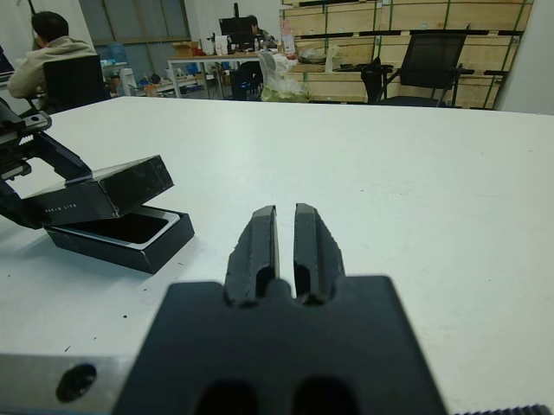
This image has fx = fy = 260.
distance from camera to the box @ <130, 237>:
0.186 m
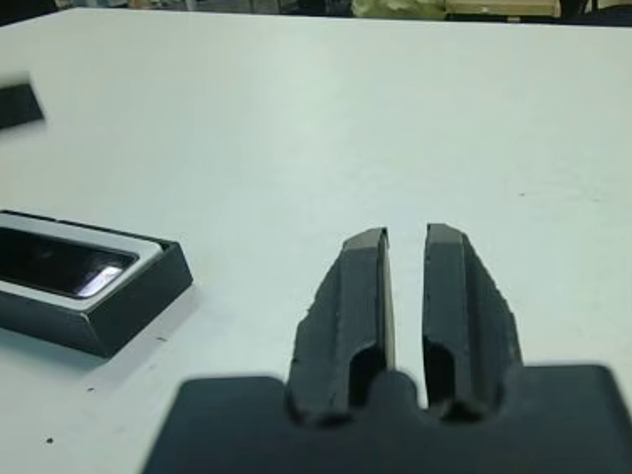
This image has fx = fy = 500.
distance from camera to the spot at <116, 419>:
0.176 m
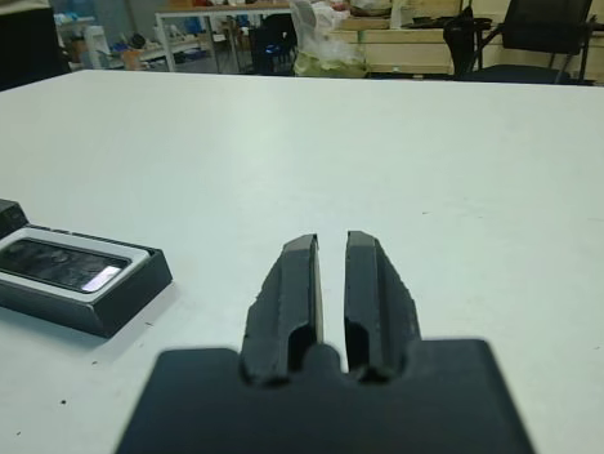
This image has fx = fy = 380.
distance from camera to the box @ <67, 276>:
0.204 m
